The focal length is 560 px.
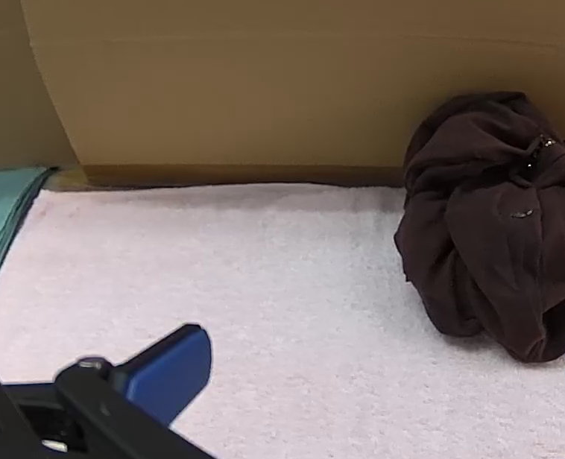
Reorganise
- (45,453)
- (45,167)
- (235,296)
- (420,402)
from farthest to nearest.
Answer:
(45,167), (235,296), (420,402), (45,453)

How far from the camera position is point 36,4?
1.282 feet

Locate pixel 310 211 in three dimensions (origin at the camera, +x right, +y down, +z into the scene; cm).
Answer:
(2.3, -1.5, 46.9)

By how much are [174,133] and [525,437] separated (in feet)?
1.188

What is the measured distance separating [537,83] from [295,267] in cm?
23.1

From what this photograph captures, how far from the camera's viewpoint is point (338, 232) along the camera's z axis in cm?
45.0

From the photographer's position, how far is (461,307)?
1.155 feet

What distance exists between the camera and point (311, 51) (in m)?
0.388

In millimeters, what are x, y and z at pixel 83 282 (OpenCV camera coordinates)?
(-168, 45, 446)

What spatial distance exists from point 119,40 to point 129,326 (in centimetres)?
21.8

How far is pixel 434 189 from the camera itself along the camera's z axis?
0.387 meters

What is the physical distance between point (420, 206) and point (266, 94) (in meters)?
0.147

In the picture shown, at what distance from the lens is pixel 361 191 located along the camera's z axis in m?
0.479

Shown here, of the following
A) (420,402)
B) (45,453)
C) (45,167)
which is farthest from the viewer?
(45,167)

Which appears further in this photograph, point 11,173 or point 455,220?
point 11,173

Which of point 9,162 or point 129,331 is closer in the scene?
point 129,331

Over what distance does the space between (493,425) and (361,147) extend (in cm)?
24.4

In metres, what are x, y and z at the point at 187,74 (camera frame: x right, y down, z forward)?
(-0.078, -0.120, 0.423)

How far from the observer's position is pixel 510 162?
1.195 feet

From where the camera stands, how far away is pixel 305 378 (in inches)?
14.18

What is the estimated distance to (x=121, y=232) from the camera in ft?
1.584

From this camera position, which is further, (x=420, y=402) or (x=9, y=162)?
(x=9, y=162)

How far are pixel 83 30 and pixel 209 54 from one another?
0.354 feet
